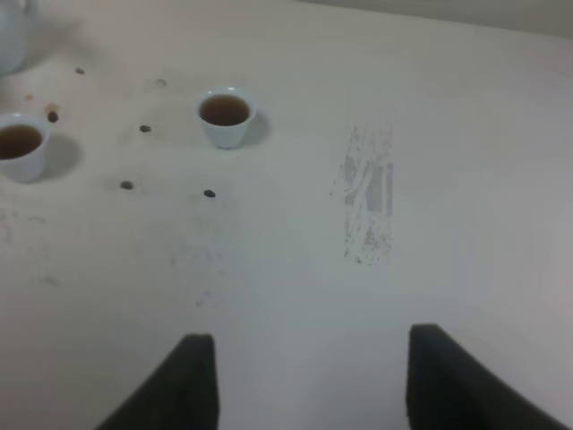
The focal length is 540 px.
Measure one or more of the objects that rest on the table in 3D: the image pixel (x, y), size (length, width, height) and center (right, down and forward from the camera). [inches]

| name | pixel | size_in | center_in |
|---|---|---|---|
| small white cup | [228, 138] | [2.0, 1.2, 1.2] | [-2.1, -2.8, 18.8] |

